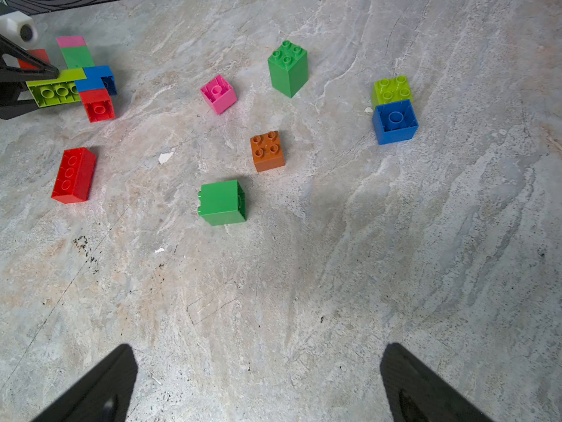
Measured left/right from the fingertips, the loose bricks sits three centimetres left.
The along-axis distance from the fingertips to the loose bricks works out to seventeen centimetres.
